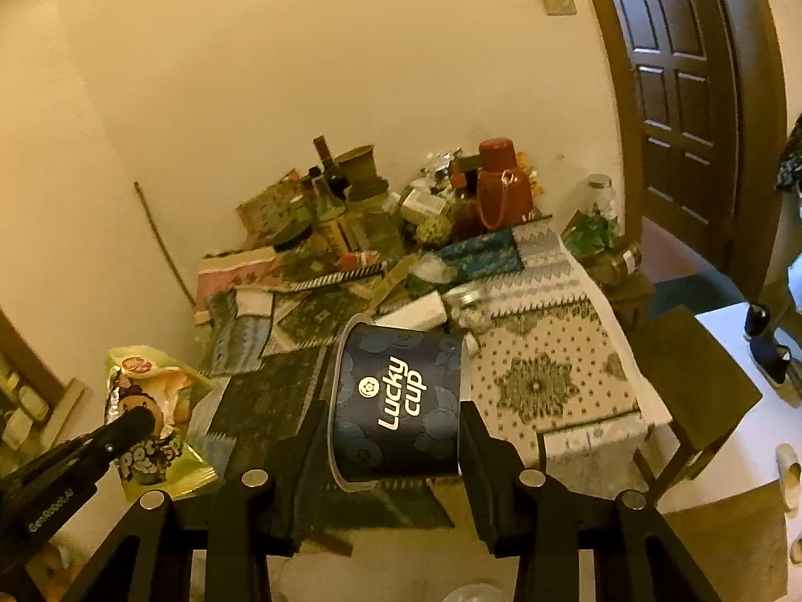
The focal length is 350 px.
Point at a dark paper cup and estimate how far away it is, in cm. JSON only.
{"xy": [399, 384], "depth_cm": 12.0}
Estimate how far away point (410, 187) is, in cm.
78.3
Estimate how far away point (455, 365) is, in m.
0.125
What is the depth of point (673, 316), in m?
0.637
